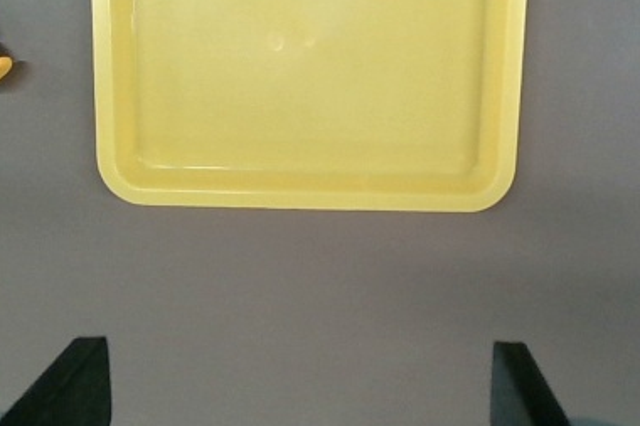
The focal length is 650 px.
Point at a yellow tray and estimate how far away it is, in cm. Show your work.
Pixel: (309, 27)
Opposite edges: (95, 31), (523, 41)
Size in pixels = sqrt((523 - 95)^2 + (41 - 31)^2) = 428 px
Actual size: about 33.2 cm
Depth = focal length * actual size / size in pixels = 650 * 33.2 / 428 = 50.4 cm
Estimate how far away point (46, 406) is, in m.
0.119
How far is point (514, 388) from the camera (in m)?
0.127
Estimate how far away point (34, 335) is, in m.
0.568
